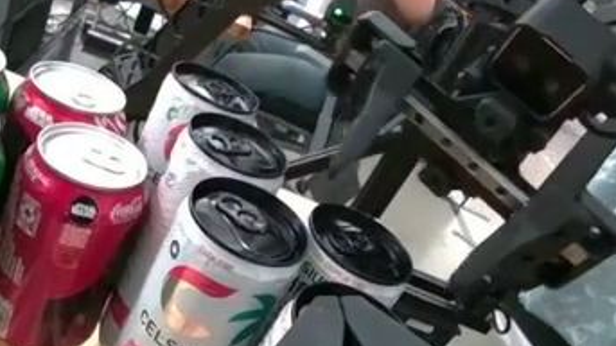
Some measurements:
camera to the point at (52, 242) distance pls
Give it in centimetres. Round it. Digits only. 27
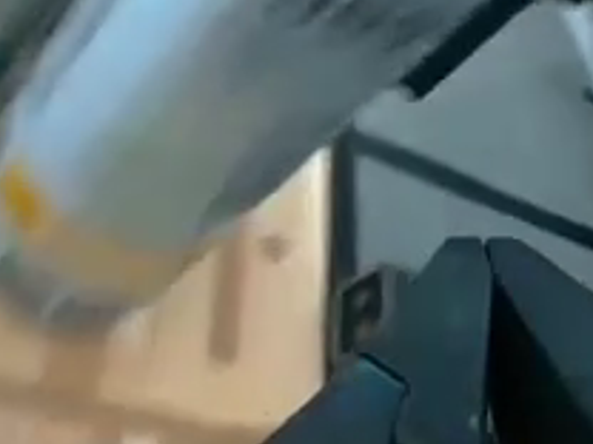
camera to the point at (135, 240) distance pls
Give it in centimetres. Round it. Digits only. 20
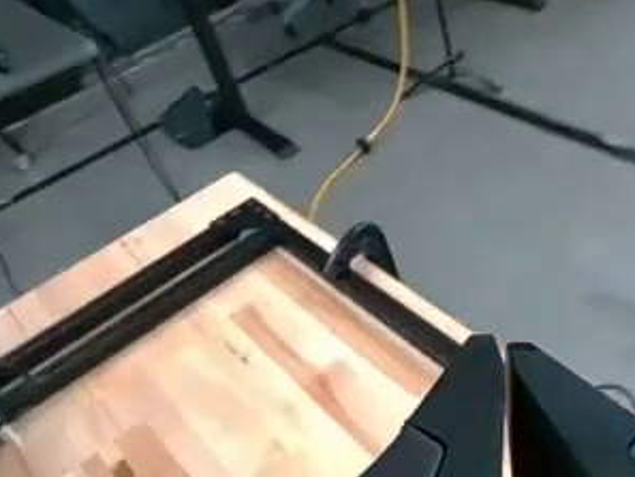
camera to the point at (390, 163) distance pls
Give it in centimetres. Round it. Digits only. 241
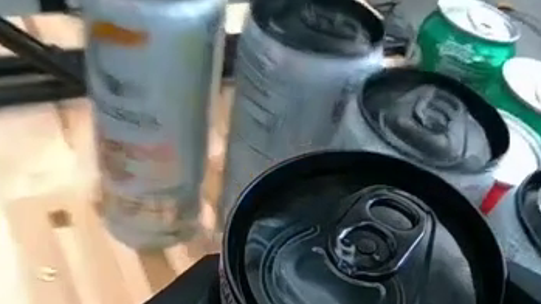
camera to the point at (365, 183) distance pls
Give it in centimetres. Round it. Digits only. 10
